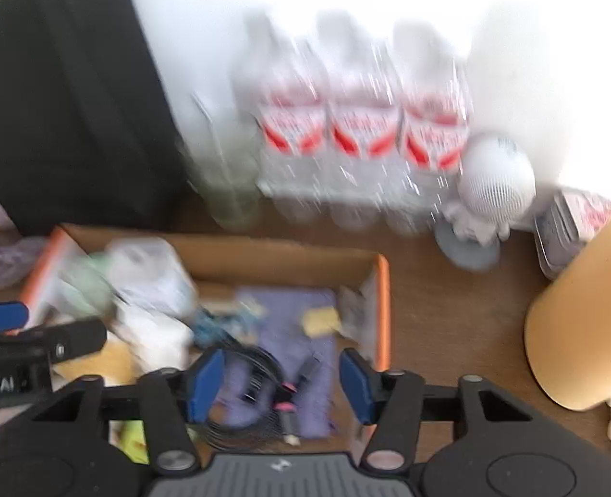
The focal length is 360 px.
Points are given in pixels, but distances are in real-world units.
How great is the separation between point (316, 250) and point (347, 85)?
14.1 cm

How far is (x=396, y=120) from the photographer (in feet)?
0.910

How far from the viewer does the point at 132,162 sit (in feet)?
0.988

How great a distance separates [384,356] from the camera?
0.781 ft

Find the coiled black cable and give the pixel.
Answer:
(251, 381)

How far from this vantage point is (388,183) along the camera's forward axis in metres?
0.337

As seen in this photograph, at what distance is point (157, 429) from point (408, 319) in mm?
300

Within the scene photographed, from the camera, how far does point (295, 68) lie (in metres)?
0.267

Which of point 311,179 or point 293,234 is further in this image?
point 293,234

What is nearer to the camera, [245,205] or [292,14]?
[292,14]

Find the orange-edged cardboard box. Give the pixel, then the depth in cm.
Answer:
[383,308], 26.0 cm

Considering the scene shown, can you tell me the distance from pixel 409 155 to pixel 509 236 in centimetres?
19.4

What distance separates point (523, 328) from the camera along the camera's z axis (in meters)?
0.318

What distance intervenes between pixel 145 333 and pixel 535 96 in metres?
0.425

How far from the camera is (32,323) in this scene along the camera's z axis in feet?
0.879

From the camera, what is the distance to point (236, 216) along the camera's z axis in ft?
1.268

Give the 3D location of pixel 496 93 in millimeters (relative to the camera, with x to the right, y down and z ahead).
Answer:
(180, -147, 277)

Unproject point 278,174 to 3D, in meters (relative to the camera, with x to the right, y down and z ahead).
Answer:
(-0.026, -0.073, 0.346)

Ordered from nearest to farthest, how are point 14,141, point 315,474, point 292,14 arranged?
point 315,474
point 292,14
point 14,141
